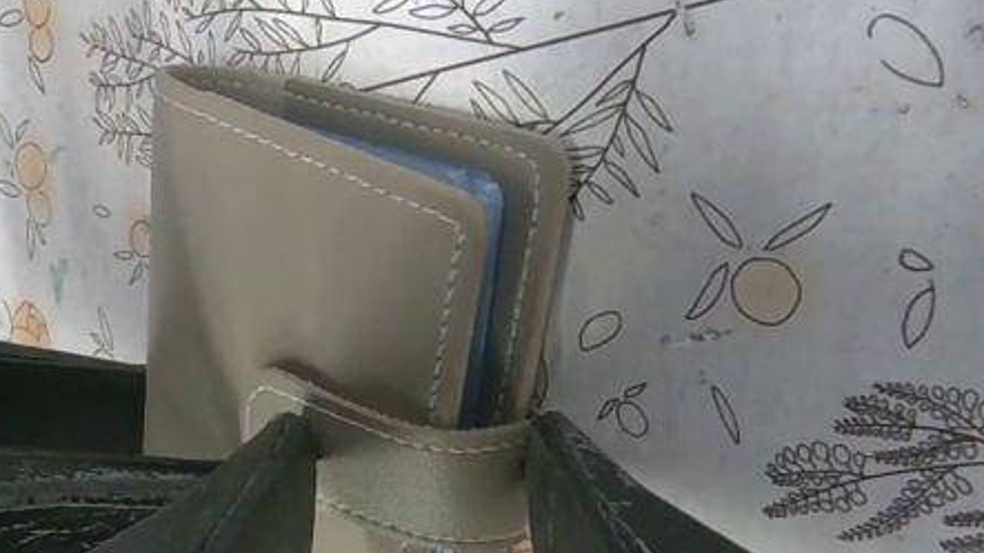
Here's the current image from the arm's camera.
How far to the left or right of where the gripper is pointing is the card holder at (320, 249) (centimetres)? left: 1.5
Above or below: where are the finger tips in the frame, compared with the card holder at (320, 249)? below
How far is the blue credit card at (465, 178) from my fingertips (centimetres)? 4.0
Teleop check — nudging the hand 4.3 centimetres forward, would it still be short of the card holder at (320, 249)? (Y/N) N
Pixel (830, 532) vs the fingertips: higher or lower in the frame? lower
